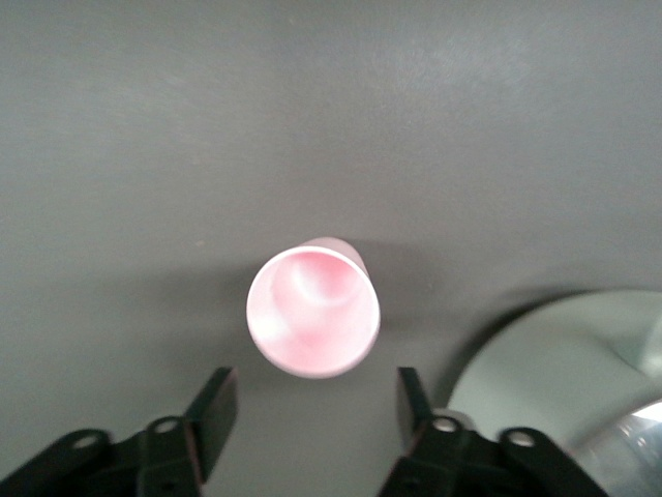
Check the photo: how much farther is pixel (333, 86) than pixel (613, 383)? 8.4 cm
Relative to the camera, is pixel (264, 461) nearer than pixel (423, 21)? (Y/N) N
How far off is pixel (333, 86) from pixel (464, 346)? 22.3 cm
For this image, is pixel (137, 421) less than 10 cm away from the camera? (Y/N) N
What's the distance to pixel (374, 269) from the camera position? 30.9 cm
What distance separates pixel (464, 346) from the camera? 32.0 cm
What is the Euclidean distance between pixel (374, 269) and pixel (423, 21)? 17.8 cm
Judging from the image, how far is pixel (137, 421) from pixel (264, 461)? 11.6 cm
